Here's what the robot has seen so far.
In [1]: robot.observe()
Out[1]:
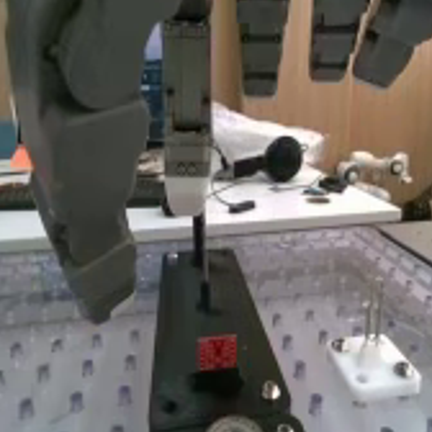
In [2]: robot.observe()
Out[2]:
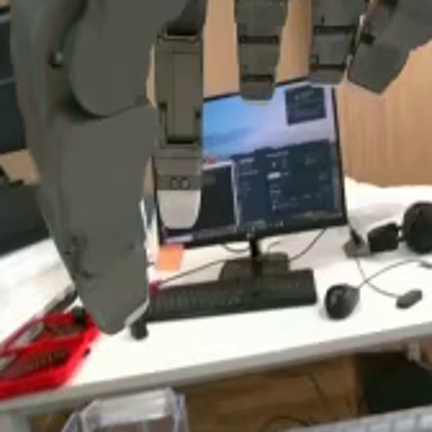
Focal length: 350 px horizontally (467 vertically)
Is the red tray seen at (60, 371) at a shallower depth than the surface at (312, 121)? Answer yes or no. Yes
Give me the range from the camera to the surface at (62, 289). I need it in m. Roughly 1.244 m from the viewpoint.
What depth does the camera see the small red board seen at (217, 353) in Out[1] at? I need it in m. Its depth is about 0.179 m.
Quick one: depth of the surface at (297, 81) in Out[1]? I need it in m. The surface at (297, 81) in Out[1] sits about 2.512 m away.
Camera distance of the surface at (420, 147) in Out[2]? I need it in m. Approximately 2.380 m.
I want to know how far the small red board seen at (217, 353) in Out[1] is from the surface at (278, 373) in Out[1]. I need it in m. My estimate is 0.036 m.
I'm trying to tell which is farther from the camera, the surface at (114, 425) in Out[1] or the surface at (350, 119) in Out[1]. The surface at (350, 119) in Out[1] is further away.
